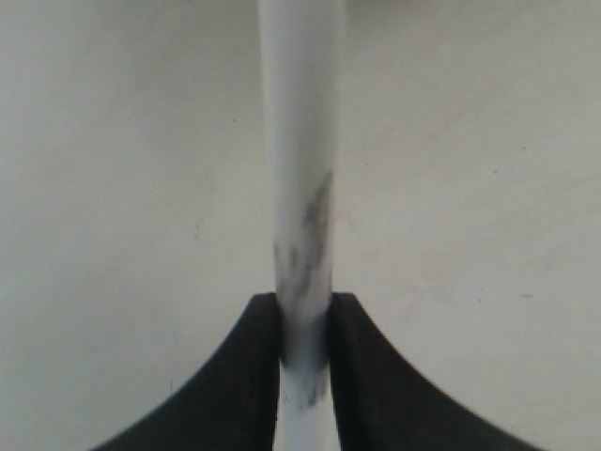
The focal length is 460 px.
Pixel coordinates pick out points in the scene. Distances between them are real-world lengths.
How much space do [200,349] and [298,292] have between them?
7.06 inches

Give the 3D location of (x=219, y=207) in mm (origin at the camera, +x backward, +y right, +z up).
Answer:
(-217, -37, -1)

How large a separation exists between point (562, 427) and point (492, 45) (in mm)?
159

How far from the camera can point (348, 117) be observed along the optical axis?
0.18 m

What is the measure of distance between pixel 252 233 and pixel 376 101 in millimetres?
84

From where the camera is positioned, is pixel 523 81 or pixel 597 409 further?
pixel 597 409

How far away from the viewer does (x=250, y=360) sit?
0.08 metres

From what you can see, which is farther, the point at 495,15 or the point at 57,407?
the point at 57,407

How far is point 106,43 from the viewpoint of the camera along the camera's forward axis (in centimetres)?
20.7

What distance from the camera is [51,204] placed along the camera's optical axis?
0.26m

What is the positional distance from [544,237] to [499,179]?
2.7 centimetres

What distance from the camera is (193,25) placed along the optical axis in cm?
18.9

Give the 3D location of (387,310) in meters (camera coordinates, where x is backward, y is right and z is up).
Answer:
(-0.205, 0.039, -0.047)

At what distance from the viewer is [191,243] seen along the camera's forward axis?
23.2 cm

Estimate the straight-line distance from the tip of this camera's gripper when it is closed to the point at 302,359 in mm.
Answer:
17

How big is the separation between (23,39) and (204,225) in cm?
12.3

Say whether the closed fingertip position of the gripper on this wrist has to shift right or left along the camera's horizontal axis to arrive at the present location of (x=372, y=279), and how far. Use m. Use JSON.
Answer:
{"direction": "right", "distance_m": 0.030}

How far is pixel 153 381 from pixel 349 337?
231mm

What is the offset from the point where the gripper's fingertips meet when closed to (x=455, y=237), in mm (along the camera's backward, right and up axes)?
(-62, 60, 19)

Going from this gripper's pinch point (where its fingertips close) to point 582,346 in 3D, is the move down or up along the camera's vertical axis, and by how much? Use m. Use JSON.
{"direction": "down", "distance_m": 0.023}

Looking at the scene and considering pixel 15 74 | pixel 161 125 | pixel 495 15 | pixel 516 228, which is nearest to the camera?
pixel 495 15

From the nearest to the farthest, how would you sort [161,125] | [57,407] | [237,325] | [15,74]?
[237,325]
[161,125]
[15,74]
[57,407]

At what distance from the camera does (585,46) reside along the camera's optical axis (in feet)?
0.47

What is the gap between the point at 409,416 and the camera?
6.6cm

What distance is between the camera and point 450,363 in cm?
20.3

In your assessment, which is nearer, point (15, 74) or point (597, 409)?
point (597, 409)

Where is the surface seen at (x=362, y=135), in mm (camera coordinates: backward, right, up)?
(-180, 25, 27)
